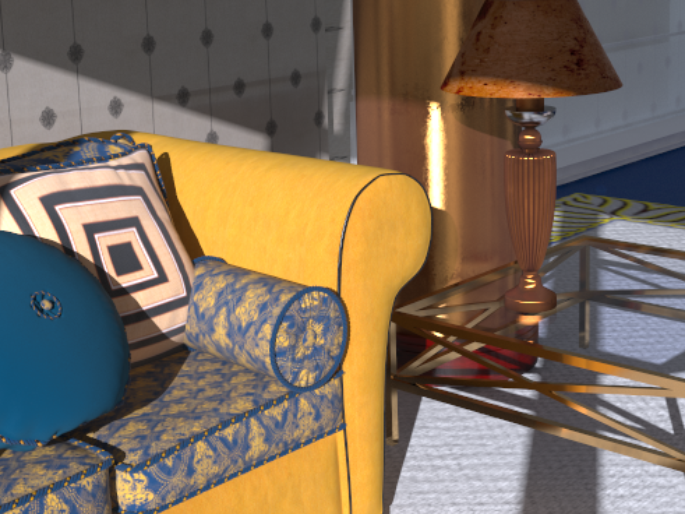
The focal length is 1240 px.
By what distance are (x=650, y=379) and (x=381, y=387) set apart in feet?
1.90

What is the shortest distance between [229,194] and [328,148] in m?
2.92

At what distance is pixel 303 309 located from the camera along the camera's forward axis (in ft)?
8.15

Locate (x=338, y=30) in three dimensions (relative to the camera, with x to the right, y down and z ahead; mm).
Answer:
(-20, -1064, 5754)

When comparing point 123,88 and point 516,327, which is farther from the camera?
point 516,327

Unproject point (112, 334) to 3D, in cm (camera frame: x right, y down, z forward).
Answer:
(-43, 14, 231)

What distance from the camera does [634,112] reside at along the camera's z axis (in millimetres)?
7458

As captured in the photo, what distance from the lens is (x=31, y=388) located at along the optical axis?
212 centimetres

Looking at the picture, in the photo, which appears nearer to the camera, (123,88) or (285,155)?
(285,155)

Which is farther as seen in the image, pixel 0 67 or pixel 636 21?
pixel 636 21

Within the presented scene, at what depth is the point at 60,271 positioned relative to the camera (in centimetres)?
230

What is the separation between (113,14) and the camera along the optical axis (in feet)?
15.3

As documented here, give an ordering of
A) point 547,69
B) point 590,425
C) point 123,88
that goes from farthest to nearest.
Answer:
point 123,88
point 590,425
point 547,69

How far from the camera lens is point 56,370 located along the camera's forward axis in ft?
7.07

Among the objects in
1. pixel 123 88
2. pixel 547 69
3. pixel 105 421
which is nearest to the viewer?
pixel 105 421

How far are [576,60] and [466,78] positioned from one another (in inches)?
10.3

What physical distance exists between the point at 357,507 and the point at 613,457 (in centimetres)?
79

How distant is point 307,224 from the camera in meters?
2.63

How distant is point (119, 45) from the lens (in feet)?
15.5

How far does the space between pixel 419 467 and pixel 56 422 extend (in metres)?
1.25

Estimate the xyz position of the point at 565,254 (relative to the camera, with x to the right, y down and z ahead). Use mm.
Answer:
(2130, -26, 11913)

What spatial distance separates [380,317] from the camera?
8.79 ft

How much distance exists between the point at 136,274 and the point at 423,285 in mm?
1256
